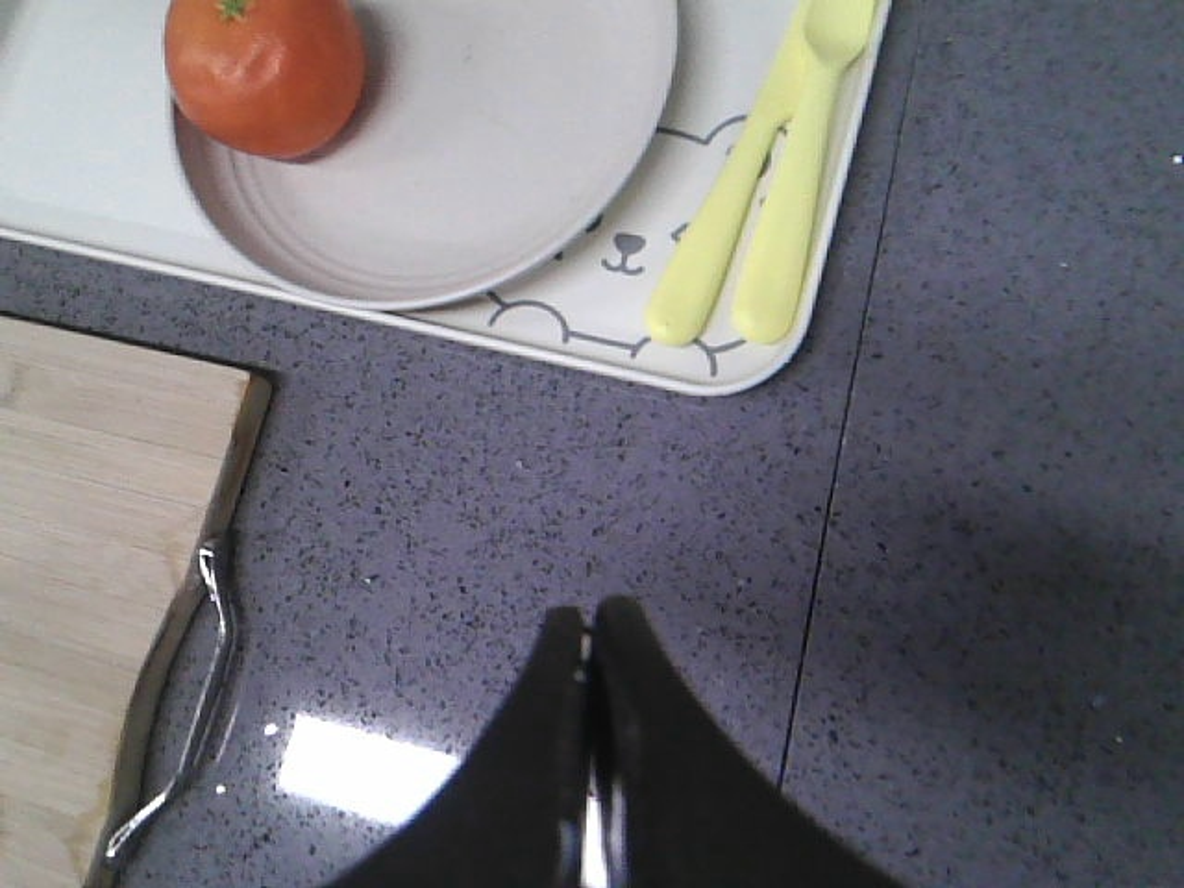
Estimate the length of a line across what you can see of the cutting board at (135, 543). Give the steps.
Actual span ≈ 16.8 cm
Edges: (135, 346), (135, 811)
Span in the image = 811 − 346 = 465 px
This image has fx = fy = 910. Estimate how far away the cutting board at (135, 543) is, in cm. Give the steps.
Depth = focal length × actual span / span in the image = 910 × 16.8 / 465 = 32.9 cm
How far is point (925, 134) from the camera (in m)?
0.34
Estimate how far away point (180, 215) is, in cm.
37.7
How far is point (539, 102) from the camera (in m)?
0.36
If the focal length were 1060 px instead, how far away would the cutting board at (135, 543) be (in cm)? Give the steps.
Depth = focal length × actual span / span in the image = 1060 × 16.8 / 465 = 38.3 cm
